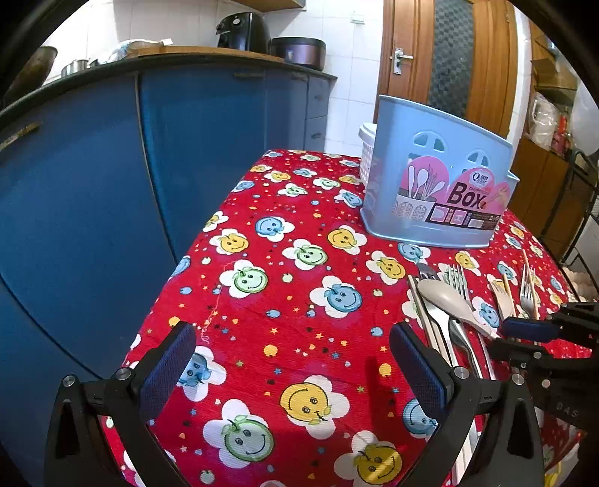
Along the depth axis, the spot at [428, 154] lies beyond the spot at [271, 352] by 3.0 centimetres.
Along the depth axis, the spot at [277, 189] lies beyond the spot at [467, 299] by 13.6 centimetres.
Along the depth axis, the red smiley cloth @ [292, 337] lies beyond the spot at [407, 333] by 5.1 centimetres.
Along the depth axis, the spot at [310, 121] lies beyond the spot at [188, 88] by 69.7 centimetres.
